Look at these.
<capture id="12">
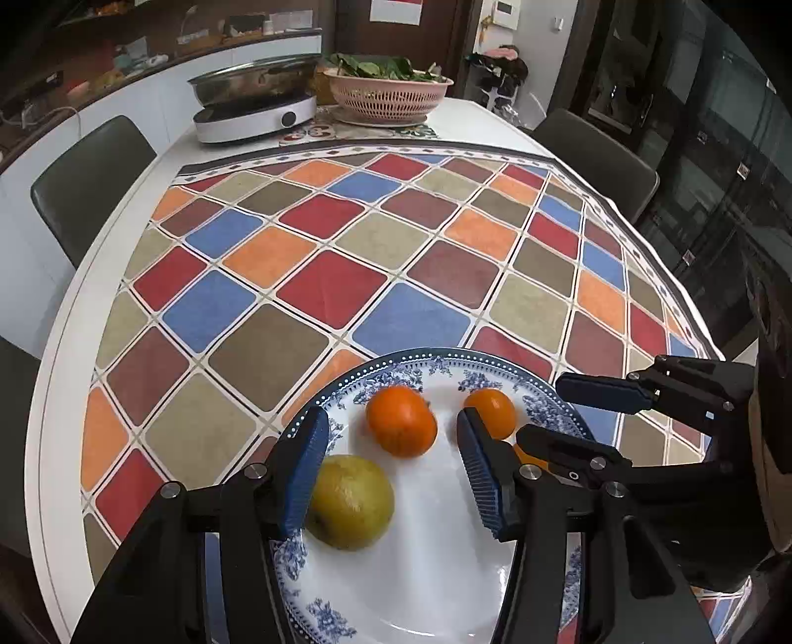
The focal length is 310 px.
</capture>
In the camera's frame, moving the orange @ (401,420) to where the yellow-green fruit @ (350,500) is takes 22 mm left, 27 mm down and 33 mm back.
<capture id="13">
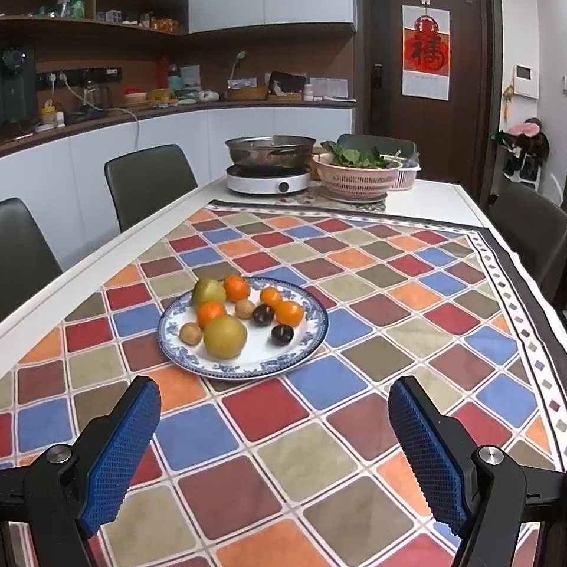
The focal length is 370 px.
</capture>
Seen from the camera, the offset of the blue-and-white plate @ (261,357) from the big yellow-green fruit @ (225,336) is 39 mm right, 27 mm down and 16 mm forward.
